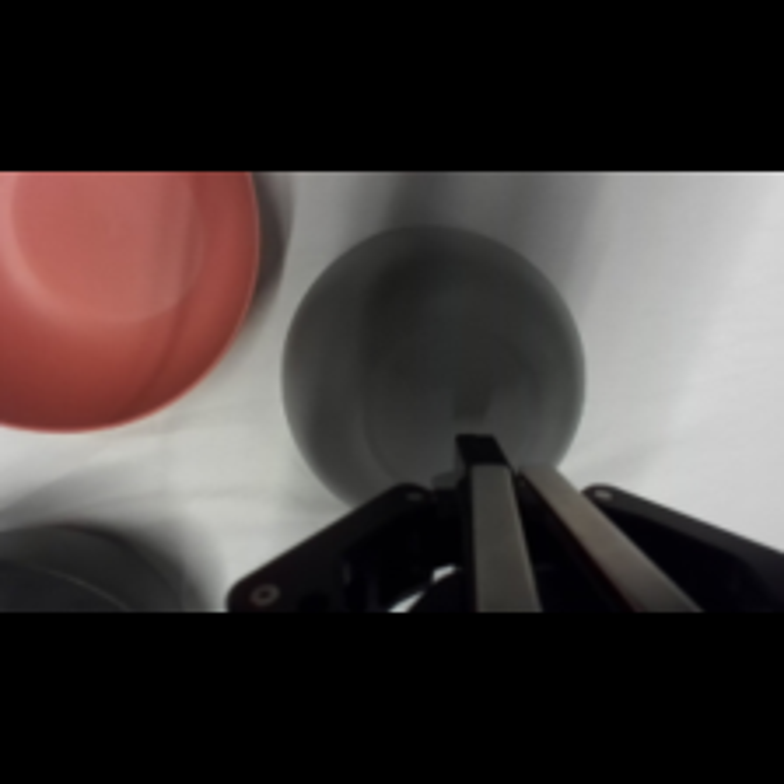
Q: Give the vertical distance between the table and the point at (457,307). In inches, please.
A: Relative to the table, the height of the point at (457,307) is 2.2 inches.
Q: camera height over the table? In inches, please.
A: The lens's height over the table is 9.6 inches.
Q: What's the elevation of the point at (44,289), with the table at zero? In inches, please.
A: The point at (44,289) is 0.0 inches above the table.
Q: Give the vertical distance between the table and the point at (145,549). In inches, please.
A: The point at (145,549) is 0.0 inches above the table.
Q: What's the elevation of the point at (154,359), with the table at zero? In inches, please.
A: Measured up from the table, the point at (154,359) is at 0.6 inches.
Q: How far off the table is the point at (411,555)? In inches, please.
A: Measured up from the table, the point at (411,555) is at 5.8 inches.
